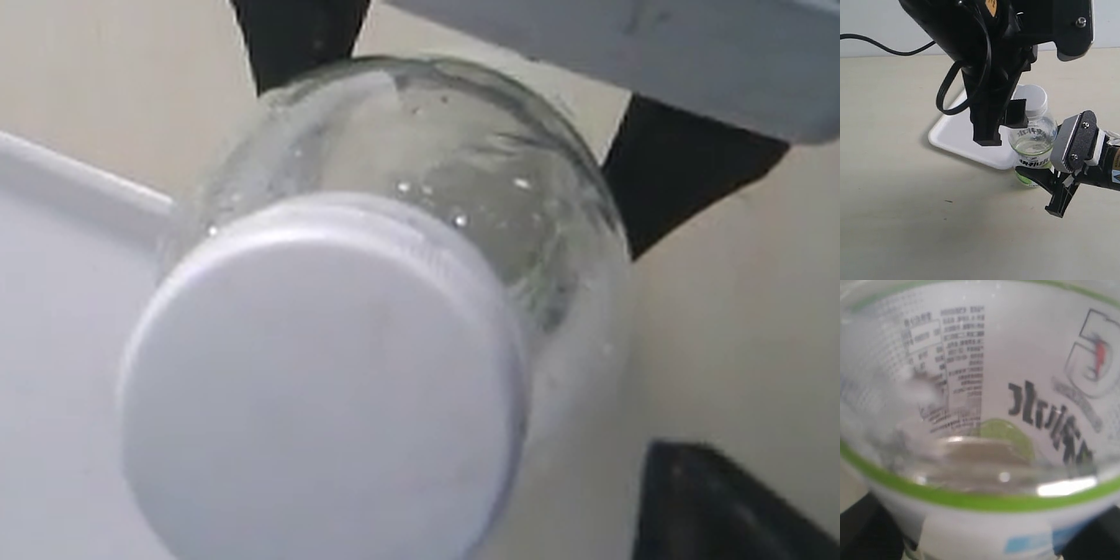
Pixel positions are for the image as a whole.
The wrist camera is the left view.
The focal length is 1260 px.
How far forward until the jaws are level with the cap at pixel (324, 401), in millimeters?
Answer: About 5 mm
